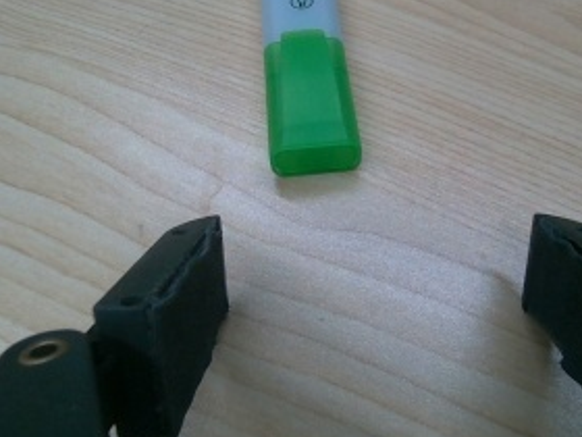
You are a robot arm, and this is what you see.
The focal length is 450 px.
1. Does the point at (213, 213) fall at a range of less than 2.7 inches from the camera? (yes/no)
No.
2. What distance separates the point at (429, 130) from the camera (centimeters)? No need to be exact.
Approximately 13 centimeters.
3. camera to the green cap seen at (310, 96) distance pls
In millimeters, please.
Approximately 121 millimeters.
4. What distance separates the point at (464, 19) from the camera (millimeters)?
Approximately 153 millimeters.
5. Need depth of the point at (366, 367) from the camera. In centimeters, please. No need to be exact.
Approximately 10 centimeters.
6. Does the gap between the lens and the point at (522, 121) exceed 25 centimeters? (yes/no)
No.
